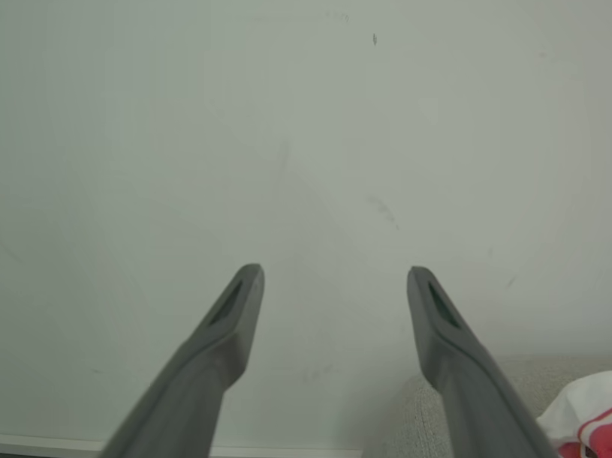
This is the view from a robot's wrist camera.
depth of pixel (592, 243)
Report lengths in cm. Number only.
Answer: 38.3
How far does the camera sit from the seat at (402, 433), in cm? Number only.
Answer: 26.3
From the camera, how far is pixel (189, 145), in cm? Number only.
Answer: 38.6
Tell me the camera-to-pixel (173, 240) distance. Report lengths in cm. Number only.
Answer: 41.9
